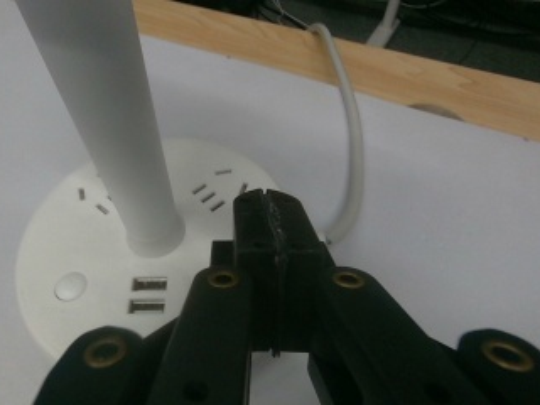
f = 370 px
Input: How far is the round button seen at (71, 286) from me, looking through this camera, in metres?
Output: 0.140 metres.
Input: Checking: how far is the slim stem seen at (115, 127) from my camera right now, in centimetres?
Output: The slim stem seen at (115, 127) sits about 9.7 centimetres away.
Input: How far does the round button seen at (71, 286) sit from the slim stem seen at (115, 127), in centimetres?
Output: ~7.4 centimetres
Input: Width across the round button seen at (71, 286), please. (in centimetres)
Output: 1.1 centimetres or so.
